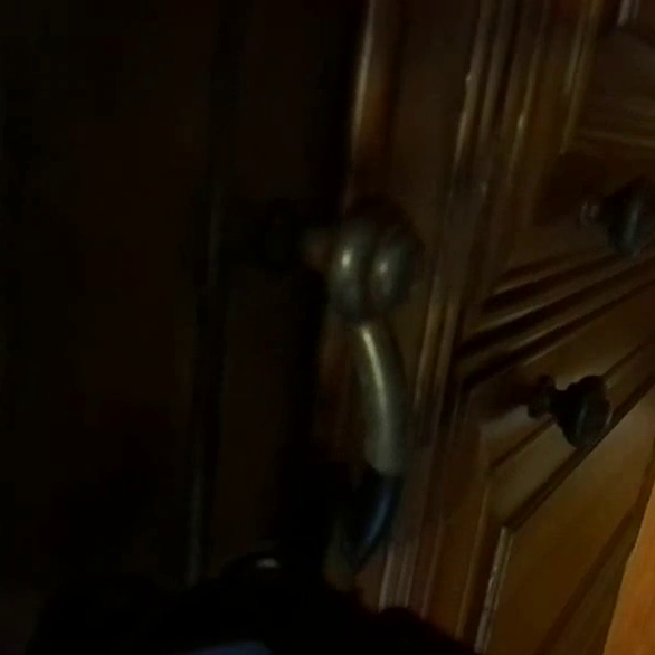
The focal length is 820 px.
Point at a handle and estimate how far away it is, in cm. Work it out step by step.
Pixel: (579, 406)
Opposite edges: (530, 413), (610, 411)
Size in the image = √((610 − 530)² + (413 − 411)²) = 80 px
True size ≈ 3.2 cm
Depth = focal length × true size / size in the image = 820 × 3.2 / 80 = 32.8 cm
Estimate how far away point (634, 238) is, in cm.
29.3
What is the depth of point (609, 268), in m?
0.39
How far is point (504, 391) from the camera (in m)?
0.29
